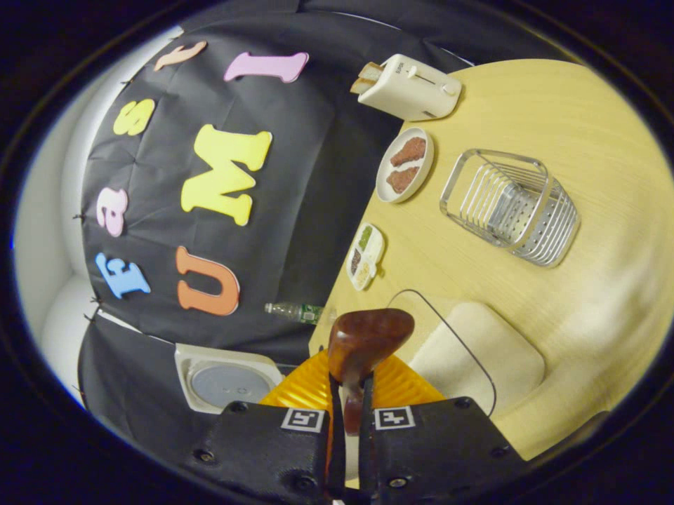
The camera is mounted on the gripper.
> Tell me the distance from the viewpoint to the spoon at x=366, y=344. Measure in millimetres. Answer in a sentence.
I'd estimate 74 millimeters.
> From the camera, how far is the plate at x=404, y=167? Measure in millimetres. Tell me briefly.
Approximately 468 millimeters.
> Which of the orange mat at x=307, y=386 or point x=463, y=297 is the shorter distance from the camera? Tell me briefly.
Going with the orange mat at x=307, y=386.
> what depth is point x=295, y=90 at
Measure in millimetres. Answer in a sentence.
I'd estimate 543 millimeters.
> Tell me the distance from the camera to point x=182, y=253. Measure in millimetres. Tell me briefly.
Estimated at 763 millimeters.
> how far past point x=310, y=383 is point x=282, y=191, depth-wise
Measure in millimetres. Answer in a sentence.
Point x=282, y=191 sits 604 millimeters further back.
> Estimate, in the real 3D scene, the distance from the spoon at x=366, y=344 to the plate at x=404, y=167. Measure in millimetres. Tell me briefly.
~493 millimeters
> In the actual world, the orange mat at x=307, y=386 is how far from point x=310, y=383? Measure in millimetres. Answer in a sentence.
That's roughly 3 millimeters.
